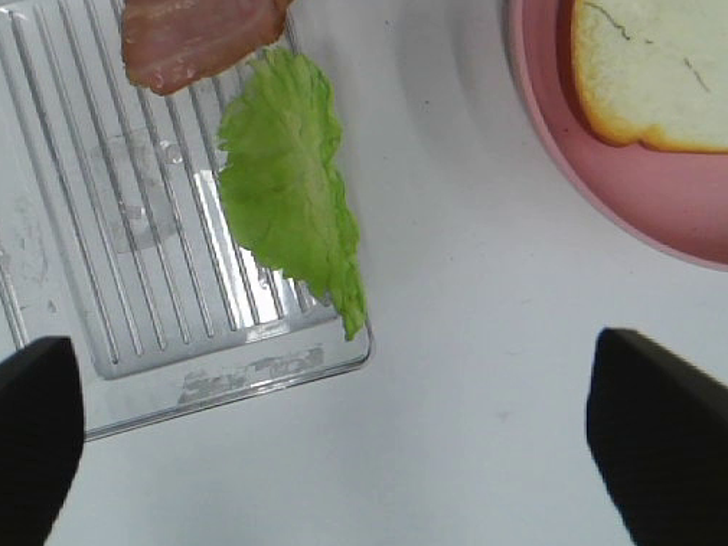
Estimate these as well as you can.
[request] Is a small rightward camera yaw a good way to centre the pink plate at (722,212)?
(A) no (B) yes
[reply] (B)
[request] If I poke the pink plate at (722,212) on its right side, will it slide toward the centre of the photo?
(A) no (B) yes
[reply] (B)
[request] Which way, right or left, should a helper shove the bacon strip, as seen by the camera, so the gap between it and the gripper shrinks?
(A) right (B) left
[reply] (A)
